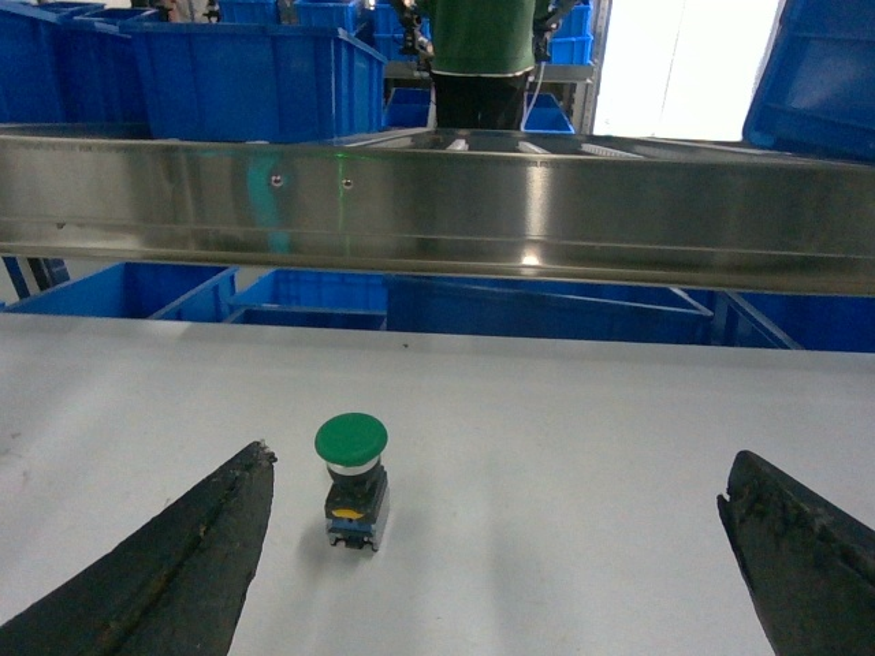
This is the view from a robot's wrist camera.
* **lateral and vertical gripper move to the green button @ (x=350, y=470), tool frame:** left by 62 mm, down by 130 mm
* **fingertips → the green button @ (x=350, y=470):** 194 mm
